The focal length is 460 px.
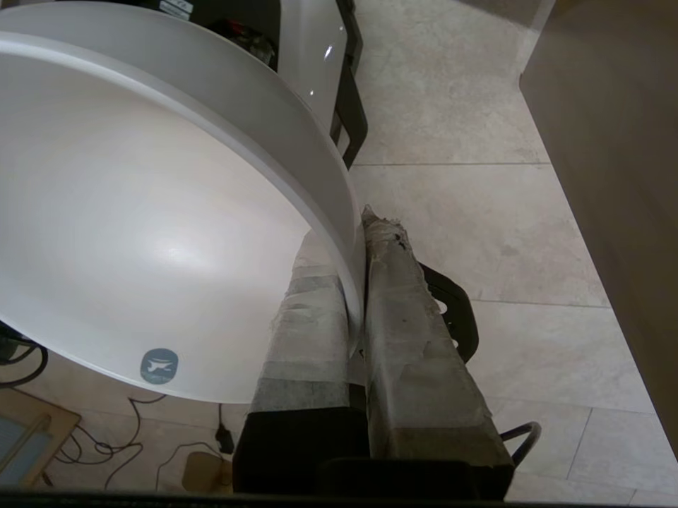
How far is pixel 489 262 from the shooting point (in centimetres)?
102.4

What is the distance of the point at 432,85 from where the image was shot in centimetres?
83.3

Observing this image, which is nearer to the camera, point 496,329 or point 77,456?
point 496,329

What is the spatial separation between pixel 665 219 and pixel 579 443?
1255mm

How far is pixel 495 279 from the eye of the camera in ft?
3.431

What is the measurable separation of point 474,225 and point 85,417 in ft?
5.437

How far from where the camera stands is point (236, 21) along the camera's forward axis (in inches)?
23.87

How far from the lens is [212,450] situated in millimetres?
1698

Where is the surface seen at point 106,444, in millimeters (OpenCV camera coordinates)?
(-961, 788, 1836)

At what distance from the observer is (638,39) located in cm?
40.1

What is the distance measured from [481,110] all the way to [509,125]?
2.30 inches

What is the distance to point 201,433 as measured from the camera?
1.649 m

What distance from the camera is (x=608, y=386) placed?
117.5cm

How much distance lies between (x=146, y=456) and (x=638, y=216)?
2.001m

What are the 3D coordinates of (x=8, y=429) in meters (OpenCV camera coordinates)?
(-1.231, 0.653, 1.628)

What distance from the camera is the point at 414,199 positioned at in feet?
3.179

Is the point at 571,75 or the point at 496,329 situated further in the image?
the point at 496,329

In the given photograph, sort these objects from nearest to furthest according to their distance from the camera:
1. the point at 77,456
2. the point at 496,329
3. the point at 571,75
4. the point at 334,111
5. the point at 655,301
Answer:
the point at 655,301 < the point at 571,75 < the point at 334,111 < the point at 496,329 < the point at 77,456

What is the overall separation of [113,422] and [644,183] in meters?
1.909

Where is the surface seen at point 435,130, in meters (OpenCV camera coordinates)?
(0.180, -0.233, 0.877)

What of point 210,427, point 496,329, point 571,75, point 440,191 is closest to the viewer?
point 571,75

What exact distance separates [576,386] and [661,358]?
106.1cm

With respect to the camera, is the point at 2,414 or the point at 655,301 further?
the point at 2,414
